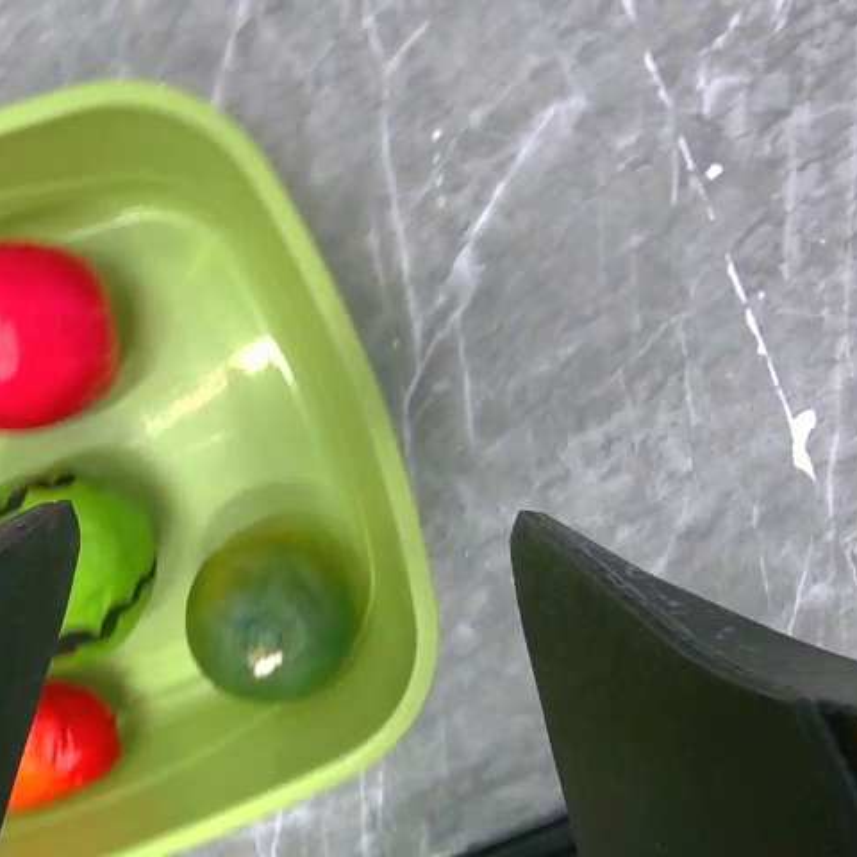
> In which horizontal direction in the image should the gripper be moved to increase its clearance from the red fruit seen at (18, 332)?
1. right 2. left
1
> If the gripper moves 80 mm forward, will its fingertips undershoot the red fruit seen at (18, 332)?
1. Yes 2. No
1
